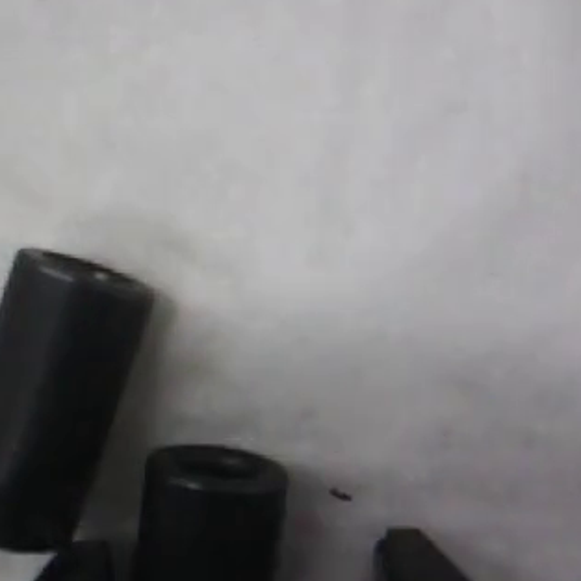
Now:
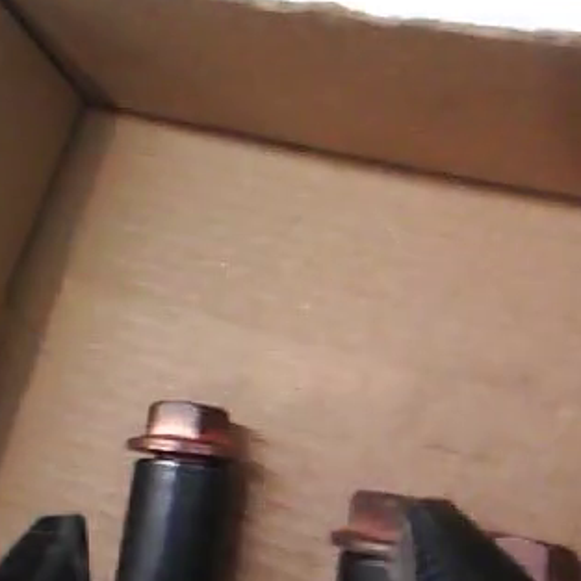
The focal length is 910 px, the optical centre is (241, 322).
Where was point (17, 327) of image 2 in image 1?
out of view
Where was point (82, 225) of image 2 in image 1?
out of view
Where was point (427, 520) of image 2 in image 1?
on the gripper
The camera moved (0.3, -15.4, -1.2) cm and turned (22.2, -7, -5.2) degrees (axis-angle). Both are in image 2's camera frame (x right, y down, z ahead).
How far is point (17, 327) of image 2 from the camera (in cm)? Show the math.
Match in image 1: out of view, so can't triangulate
Estimated depth ~ 18.3 cm
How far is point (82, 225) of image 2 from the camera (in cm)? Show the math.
Match in image 1: out of view, so can't triangulate
Estimated depth ~ 18.7 cm
